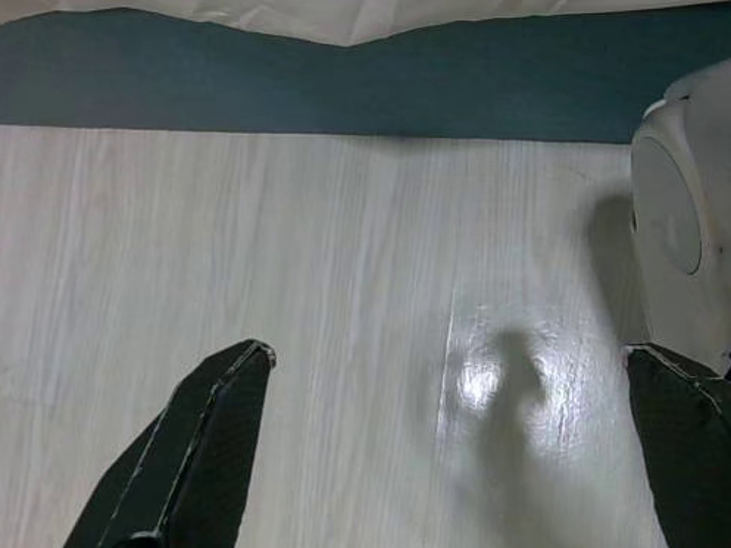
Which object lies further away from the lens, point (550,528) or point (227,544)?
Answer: Point (550,528)
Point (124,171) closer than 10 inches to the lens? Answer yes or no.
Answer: No
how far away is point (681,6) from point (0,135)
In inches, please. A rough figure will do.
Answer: About 26 inches
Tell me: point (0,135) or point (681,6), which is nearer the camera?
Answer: Point (681,6)
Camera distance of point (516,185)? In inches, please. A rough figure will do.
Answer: About 20 inches
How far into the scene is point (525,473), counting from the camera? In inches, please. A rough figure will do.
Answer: About 18 inches
